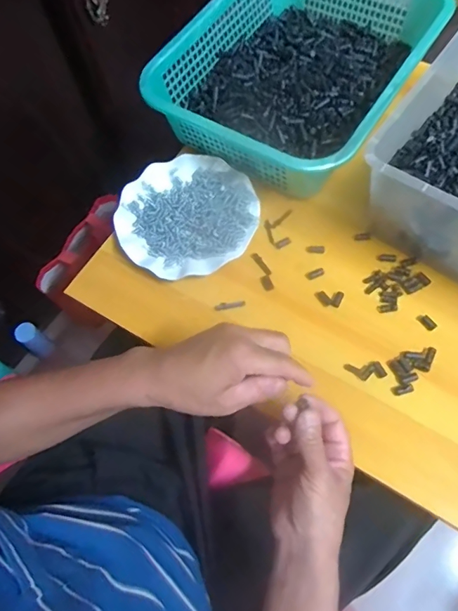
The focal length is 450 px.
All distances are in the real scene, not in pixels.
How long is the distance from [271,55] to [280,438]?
1.784 feet

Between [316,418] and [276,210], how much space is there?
0.30m

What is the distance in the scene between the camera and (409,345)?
1.672 ft

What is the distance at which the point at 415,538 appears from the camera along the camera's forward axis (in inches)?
19.02

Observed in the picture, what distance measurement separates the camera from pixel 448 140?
536 mm

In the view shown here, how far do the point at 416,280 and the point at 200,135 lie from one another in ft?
1.08

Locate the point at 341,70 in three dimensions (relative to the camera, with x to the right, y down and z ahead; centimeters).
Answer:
(15.6, -32.7, 62.6)

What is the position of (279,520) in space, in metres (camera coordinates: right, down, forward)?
(0.045, 0.192, 0.401)

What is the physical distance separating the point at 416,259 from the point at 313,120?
0.22 metres

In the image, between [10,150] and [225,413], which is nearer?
[225,413]

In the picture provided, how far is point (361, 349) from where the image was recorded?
0.51 m

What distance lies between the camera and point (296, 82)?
2.013ft

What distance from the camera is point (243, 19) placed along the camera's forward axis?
684mm

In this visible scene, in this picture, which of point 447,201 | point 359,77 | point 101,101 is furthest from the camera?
point 101,101

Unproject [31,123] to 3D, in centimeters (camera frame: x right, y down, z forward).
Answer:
(-33.3, -30.6, 75.7)

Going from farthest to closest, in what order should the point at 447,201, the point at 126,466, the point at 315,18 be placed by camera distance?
1. the point at 315,18
2. the point at 126,466
3. the point at 447,201

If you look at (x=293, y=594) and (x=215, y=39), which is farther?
(x=215, y=39)

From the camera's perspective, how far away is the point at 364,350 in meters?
0.51

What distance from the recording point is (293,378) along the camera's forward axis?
0.40m

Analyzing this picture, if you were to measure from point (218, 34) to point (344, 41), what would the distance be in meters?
0.20

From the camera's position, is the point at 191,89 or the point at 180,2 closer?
the point at 191,89

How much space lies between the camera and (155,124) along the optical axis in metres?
0.96

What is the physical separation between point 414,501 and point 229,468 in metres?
0.27
